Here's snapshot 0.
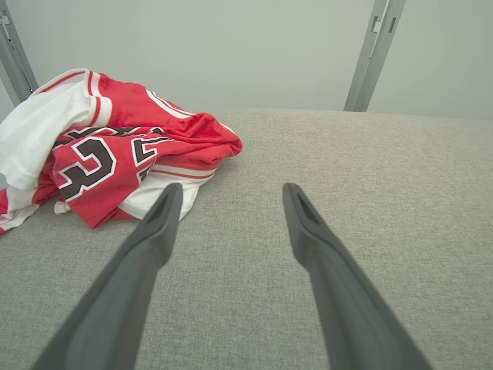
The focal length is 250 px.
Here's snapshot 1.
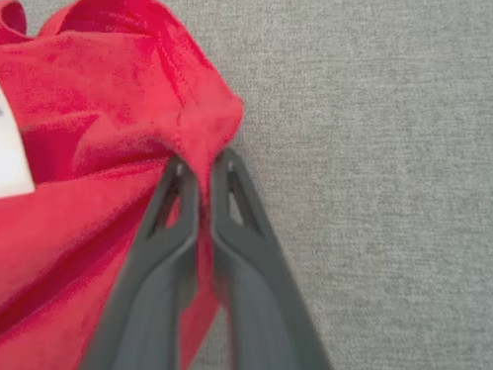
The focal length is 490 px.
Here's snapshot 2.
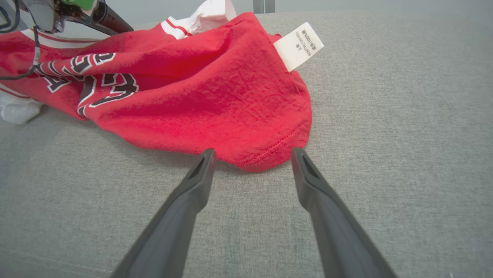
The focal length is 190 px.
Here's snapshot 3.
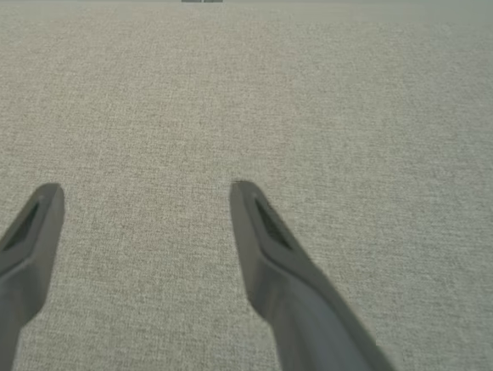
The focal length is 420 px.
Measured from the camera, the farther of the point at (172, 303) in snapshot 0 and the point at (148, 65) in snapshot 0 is the point at (148, 65) in snapshot 0.
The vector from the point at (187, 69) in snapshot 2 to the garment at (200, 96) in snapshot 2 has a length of 4.3 cm.
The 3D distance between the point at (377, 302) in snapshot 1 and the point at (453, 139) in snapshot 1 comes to 6.4 cm.
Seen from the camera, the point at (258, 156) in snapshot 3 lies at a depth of 26.7 cm.
